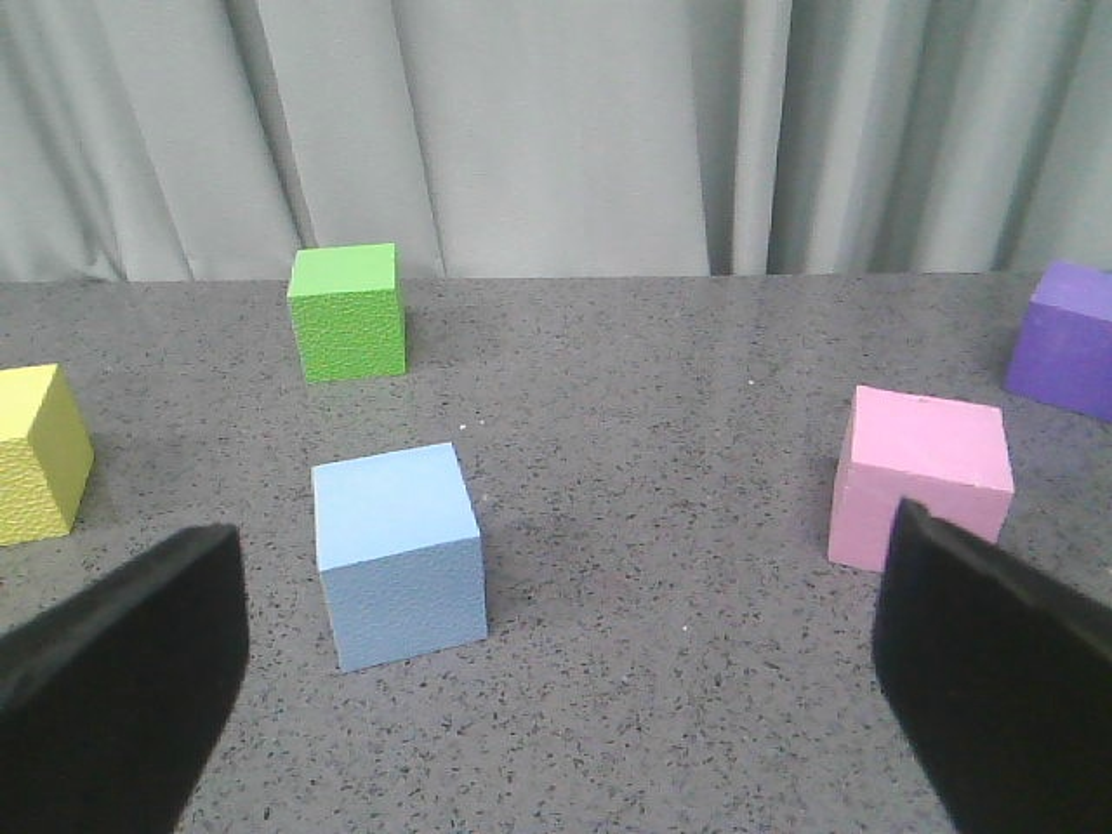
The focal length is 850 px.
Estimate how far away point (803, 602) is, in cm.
37.2
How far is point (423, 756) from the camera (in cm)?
31.5
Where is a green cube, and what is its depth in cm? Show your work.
Location: (344, 294)
Edges: (341, 247), (352, 377)
Apparent span = sqrt((352 - 341)^2 + (377 - 247)^2) = 130 px
True span: about 8.1 cm
Depth = focal length * true span / apparent span = 850 * 8.1 / 130 = 53.0 cm
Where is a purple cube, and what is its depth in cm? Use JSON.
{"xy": [1064, 348], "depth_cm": 46.9}
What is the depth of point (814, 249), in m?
0.642
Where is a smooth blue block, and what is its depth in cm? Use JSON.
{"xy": [400, 551], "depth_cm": 31.8}
